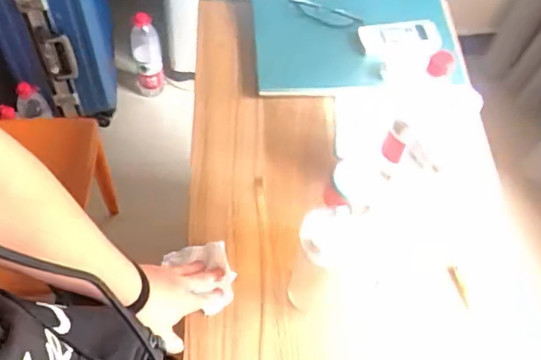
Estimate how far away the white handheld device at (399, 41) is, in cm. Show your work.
Edge pixels: (359, 43), (441, 37)
Actual span ~ 14.2 cm
Apparent span = sqrt((441 - 359)**2 + (43 - 37)**2) = 82 px
Focal length ~ 540 px
Depth = focal length * actual span / apparent span = 540 * 14.2 / 82 = 93.5 cm
